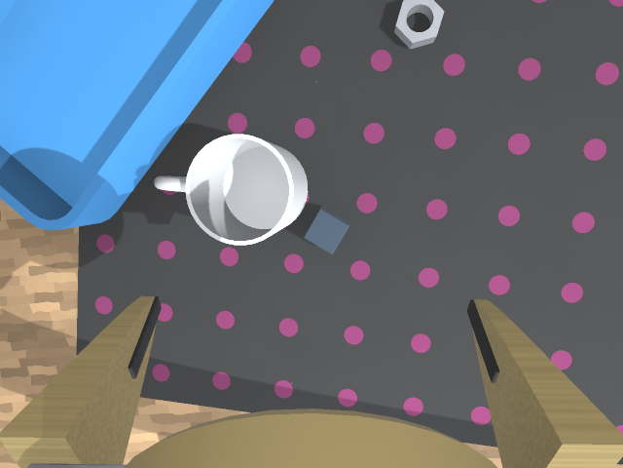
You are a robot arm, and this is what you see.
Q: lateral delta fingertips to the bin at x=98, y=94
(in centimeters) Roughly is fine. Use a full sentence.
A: Seen from the wrist camera, the bin at x=98, y=94 is offset from the fingertips by 19 centimeters left.
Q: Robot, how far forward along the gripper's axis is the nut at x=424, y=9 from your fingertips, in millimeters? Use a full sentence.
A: In the pointing direction, the distance still to close between the jaws and the nut at x=424, y=9 is 281 millimeters.
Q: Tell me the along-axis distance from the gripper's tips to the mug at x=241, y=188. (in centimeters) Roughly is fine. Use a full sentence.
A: Looking down the gripper's axis, the fingertips are behind the mug at x=241, y=188 by 23 centimeters.
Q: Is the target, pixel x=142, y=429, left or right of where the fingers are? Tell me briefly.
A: Measured against the claw, pixel x=142, y=429 lies left.
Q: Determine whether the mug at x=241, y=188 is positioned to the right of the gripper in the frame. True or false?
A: False.
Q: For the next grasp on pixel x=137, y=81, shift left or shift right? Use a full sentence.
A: With respect to the fingers, pixel x=137, y=81 is located on the left.
